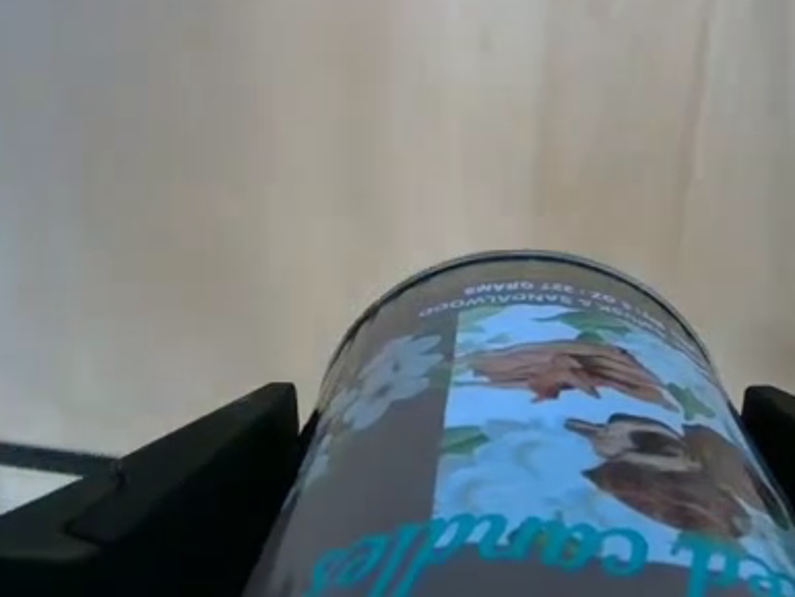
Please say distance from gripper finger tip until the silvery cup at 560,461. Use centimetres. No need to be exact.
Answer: around 4cm
